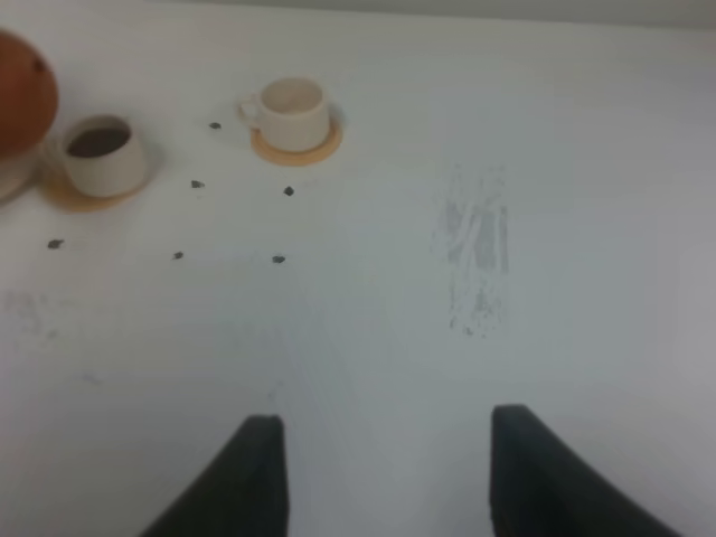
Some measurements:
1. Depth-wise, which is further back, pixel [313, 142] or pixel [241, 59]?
pixel [241, 59]
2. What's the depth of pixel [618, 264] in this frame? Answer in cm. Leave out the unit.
44.8
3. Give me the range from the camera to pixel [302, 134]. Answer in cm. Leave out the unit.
52.0
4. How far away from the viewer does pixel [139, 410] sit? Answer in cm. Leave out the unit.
38.1
